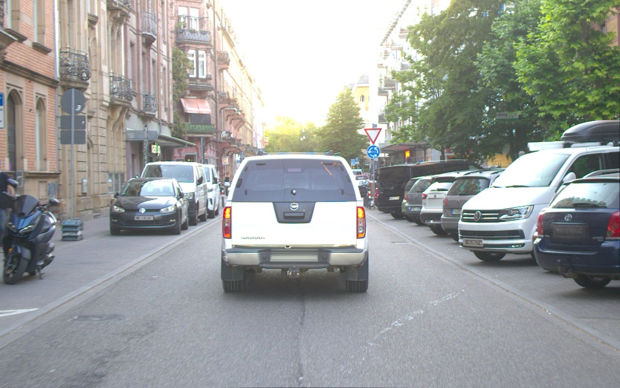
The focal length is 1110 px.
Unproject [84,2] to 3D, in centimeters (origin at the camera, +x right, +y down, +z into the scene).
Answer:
(-707, -590, 3508)

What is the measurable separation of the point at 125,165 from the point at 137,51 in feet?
16.9

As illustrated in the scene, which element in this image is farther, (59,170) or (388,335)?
(59,170)

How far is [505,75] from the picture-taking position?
42538 mm

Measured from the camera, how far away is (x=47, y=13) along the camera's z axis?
30.9 metres

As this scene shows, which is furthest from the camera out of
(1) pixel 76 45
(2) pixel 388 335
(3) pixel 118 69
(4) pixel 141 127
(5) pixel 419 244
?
(4) pixel 141 127

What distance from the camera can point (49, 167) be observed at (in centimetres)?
3088

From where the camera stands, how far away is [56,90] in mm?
30950

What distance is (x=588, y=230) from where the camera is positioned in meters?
13.0

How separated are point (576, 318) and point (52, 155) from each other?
71.5 ft

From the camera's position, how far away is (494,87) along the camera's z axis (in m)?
49.0

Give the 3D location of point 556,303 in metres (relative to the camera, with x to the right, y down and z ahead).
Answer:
(2.93, 1.32, 13.04)

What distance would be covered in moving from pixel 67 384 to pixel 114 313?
413 centimetres

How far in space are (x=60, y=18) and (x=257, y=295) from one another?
19837mm

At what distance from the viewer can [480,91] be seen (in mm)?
47160

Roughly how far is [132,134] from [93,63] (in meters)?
9.44

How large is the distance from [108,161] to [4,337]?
29.1m

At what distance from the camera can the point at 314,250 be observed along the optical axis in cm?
1299

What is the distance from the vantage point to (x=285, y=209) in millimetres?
13014

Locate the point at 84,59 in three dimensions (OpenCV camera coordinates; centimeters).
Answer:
(-701, -405, 3466)

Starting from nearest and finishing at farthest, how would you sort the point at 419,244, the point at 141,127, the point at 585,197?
1. the point at 585,197
2. the point at 419,244
3. the point at 141,127

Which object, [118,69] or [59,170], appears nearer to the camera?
[59,170]

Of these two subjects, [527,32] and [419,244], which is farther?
[527,32]
